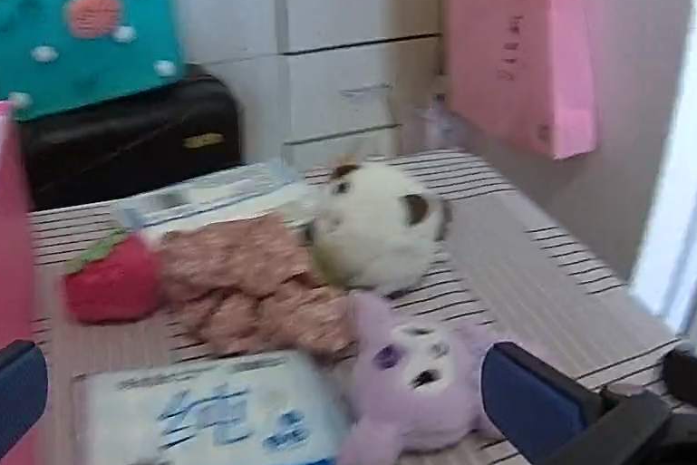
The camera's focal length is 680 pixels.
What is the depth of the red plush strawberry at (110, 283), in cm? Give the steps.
Actual size ≈ 4.8 cm
Opposite edges: (108, 237), (113, 322)
Size in pixels = √((113 - 108)² + (322 - 237)²) = 85 px
Distance from the camera = focal length × actual size / size in pixels = 680 × 4.8 / 85 = 38.4 cm
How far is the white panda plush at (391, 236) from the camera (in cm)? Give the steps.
Actual size ≈ 7.2 cm
Opposite edges: (318, 203), (434, 256)
Size in pixels = √((434 - 318)² + (256 - 203)²) = 128 px
Distance from the camera = focal length × actual size / size in pixels = 680 × 7.2 / 128 = 38.2 cm
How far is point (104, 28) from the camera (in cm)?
90.6
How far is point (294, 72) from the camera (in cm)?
123.3
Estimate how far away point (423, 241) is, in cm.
36.0
